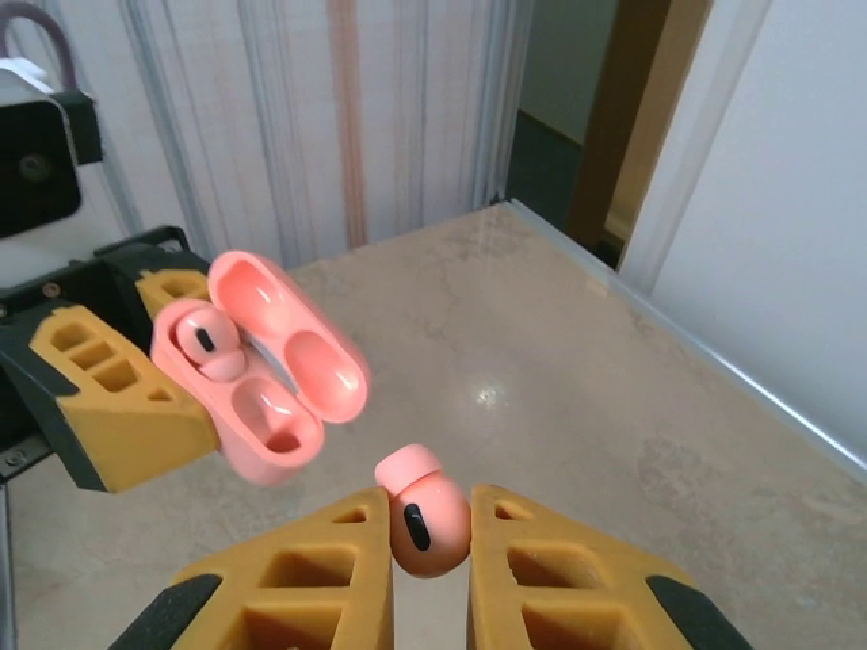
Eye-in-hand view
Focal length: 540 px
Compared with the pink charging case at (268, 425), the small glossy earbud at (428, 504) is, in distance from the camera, closer.
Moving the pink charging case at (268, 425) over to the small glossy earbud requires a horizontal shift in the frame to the right.
